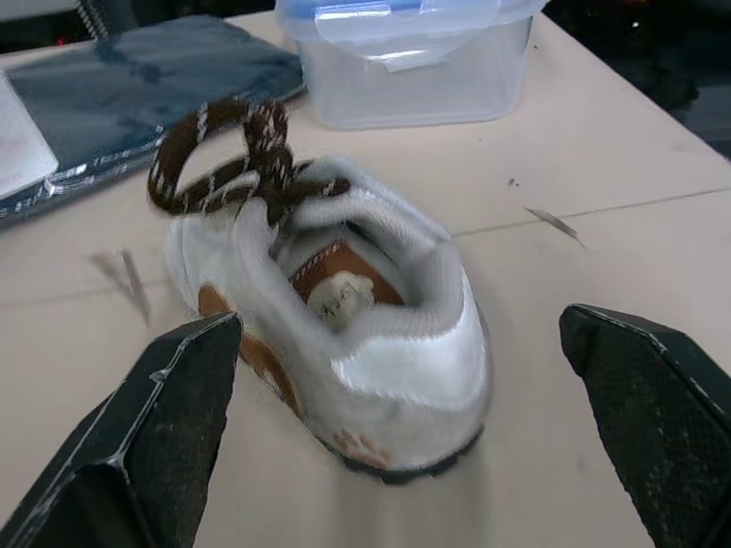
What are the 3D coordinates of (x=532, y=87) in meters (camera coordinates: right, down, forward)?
(0.113, -0.129, 0.300)

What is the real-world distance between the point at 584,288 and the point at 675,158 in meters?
0.11

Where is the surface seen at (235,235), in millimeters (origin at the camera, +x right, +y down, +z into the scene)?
(-35, -11, 121)

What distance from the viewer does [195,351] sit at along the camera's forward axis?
78mm

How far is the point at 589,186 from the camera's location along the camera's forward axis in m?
0.22

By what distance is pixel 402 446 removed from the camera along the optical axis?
0.12m

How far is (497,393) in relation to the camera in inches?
5.77

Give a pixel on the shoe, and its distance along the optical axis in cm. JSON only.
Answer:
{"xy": [342, 307], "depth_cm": 12.6}

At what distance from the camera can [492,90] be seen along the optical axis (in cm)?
26.6

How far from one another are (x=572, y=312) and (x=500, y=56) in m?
0.21

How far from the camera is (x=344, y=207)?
0.430ft

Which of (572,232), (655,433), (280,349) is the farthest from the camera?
(572,232)

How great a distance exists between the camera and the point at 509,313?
0.17 meters

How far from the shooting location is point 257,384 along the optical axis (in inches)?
6.41

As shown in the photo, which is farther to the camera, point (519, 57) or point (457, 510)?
point (519, 57)

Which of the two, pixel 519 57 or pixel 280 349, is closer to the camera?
pixel 280 349

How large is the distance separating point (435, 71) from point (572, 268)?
5.23 inches

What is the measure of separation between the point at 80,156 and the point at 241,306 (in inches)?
8.09
